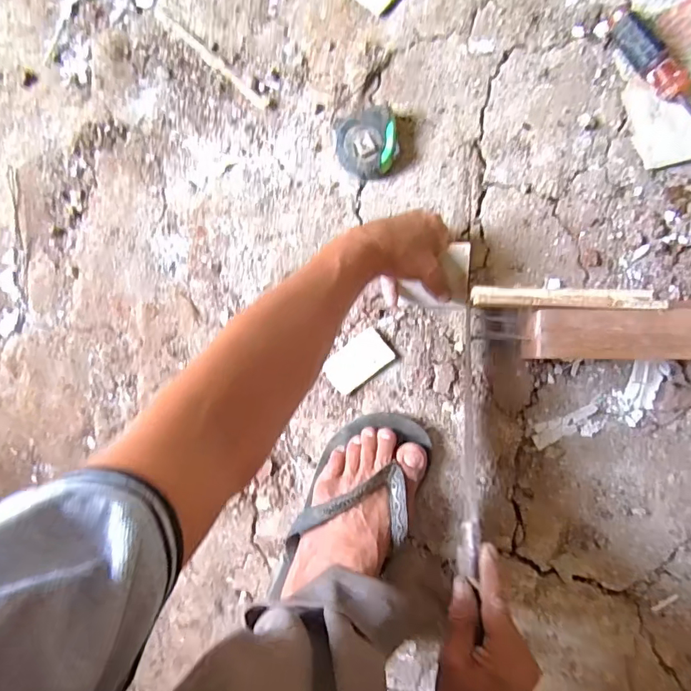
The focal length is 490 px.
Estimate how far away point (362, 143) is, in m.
0.537
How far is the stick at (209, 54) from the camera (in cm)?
61.1
